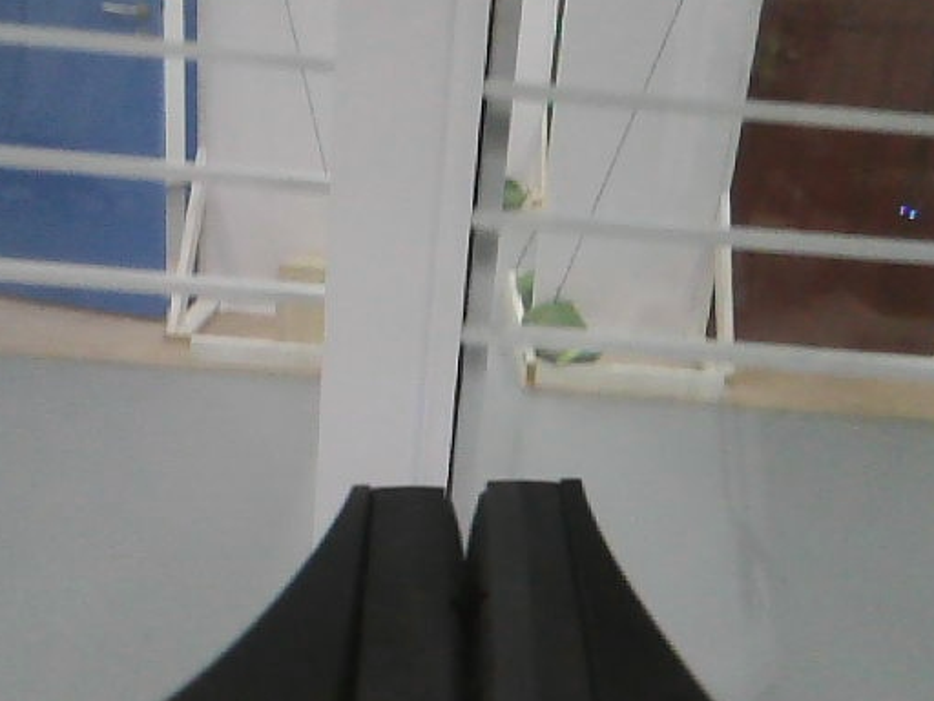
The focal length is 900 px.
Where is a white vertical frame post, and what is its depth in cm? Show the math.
Pixel: (391, 190)
Edge pixels: (329, 222), (469, 229)
Span in pixels = sqrt((469 - 329)^2 + (229 - 222)^2) = 140 px
Real span: about 7.6 cm
Distance from the camera = focal length * real span / span in pixels = 900 * 7.6 / 140 = 48.9 cm
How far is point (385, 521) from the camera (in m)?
0.106
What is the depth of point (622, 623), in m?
0.089
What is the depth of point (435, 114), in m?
0.475
